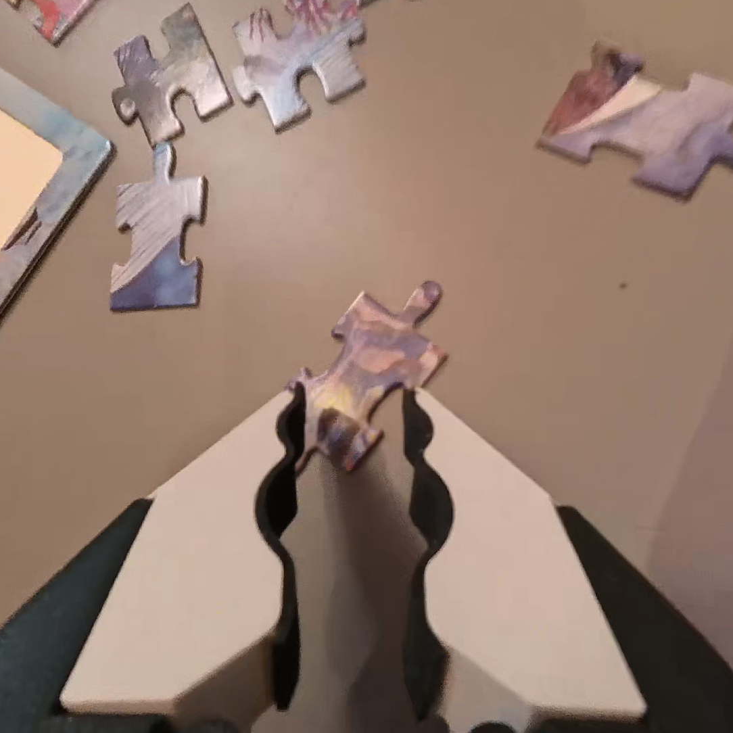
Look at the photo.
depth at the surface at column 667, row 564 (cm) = 13.9
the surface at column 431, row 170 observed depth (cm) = 18.4
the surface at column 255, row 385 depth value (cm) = 17.7
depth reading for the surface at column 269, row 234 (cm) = 19.0
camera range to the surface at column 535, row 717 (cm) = 5.8
